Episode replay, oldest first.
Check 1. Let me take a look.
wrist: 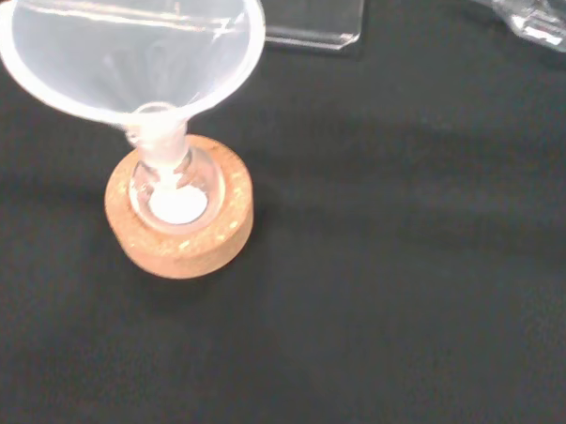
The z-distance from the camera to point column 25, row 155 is 354 mm.
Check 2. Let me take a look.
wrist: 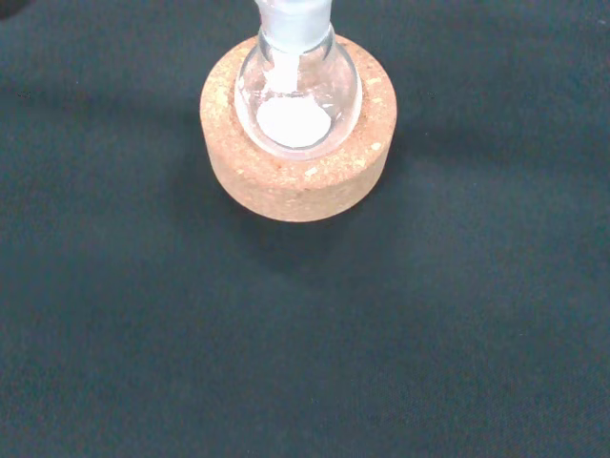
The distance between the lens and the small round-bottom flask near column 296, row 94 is 214 mm.
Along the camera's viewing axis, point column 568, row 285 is 233 mm out.
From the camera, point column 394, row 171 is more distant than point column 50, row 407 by 46 mm.
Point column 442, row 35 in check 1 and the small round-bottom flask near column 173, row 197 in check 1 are 242 mm apart.
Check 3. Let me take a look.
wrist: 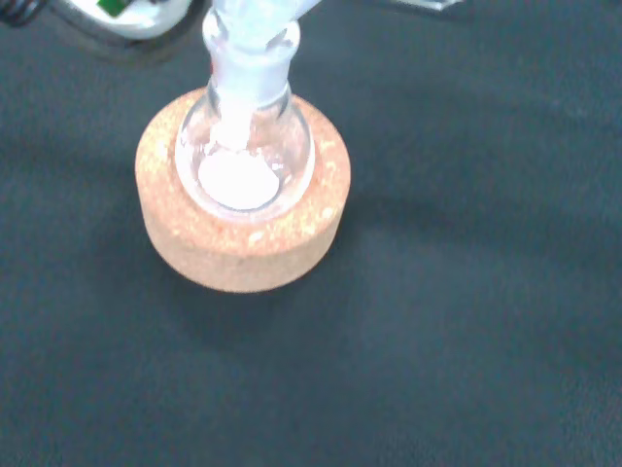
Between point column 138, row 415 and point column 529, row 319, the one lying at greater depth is point column 529, row 319.
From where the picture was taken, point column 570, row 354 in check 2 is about 221 mm away.
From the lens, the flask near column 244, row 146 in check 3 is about 199 mm away.
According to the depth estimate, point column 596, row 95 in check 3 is 308 mm from the camera.
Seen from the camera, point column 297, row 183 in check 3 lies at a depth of 214 mm.
